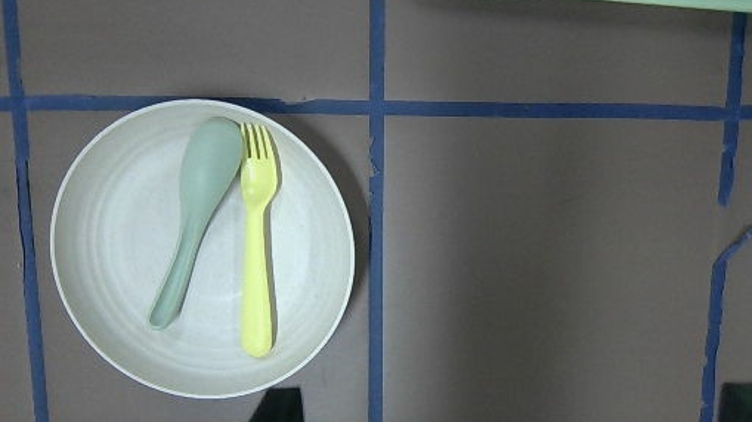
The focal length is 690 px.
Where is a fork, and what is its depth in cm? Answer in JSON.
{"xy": [259, 168], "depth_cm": 45.4}
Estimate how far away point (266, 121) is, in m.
0.44
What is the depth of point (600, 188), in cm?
47.1
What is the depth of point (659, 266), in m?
0.48
